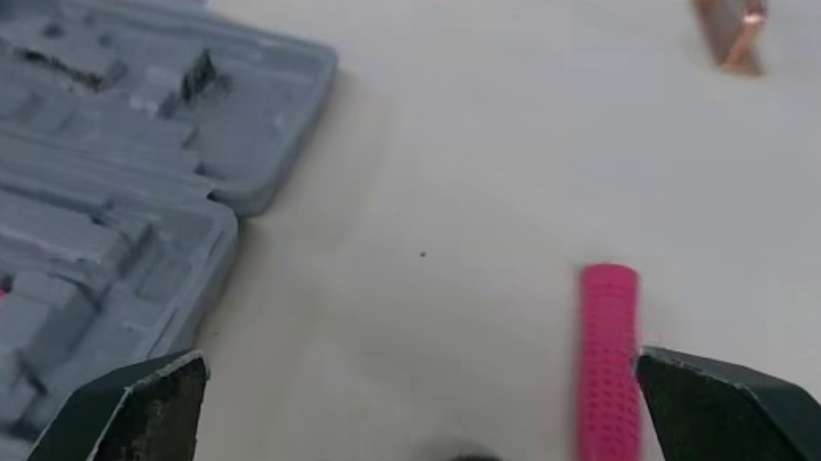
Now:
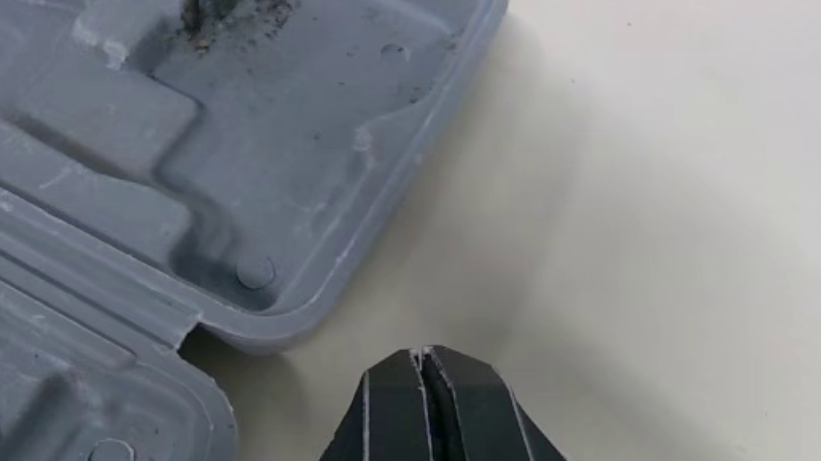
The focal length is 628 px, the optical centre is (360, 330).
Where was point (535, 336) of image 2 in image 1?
[376, 199]
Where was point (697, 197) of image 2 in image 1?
[458, 136]
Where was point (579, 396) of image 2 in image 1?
[402, 219]
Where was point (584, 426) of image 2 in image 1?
[405, 230]
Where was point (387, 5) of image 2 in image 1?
[282, 76]
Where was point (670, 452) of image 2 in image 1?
[451, 236]
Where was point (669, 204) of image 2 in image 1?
[442, 140]
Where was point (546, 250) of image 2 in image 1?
[378, 165]
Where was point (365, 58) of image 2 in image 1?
[274, 99]
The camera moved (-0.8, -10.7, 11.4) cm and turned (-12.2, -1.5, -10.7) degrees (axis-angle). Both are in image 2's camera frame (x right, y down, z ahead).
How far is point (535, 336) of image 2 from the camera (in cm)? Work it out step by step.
In image 1: (376, 199)
Lens distortion: small
Corrected for the turn = (376, 199) rotated by (12.2, 1.5, 10.7) degrees = (433, 59)
Shift in y = 59 - 336 = -277 px
Pixels from centre = 59 - 330 = -271 px
Depth = (focal length · move down - pixels from centre · move ahead) / shift = (628 · (-10.7) - (-271) · 11.4) / (-277) = (-6719.6 - (-3089.4)) / (-277) = -3630.2 / (-277) = 13.1 cm
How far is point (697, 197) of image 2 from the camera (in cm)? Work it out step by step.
In image 1: (458, 136)
Lens distortion: small
Corrected for the turn = (458, 136) rotated by (12.2, 1.5, 10.7) degrees = (536, 2)
Shift in y = 2 - 197 = -195 px
Pixels from centre = 2 - 330 = -328 px
Depth = (focal length · move down - pixels from centre · move ahead) / shift = (628 · (-10.7) - (-328) · 11.4) / (-195) = (-6719.6 - (-3739.2)) / (-195) = -2980.4 / (-195) = 15.3 cm
